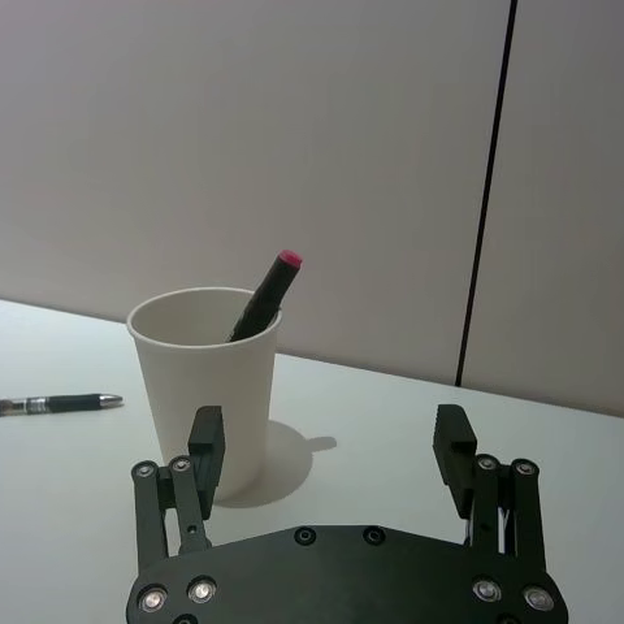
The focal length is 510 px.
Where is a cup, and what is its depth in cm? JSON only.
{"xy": [193, 369], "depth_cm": 25.8}
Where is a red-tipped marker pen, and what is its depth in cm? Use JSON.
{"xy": [264, 304], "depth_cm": 29.3}
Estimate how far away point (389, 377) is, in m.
0.455
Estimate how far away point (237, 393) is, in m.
0.276
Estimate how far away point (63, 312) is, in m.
0.571
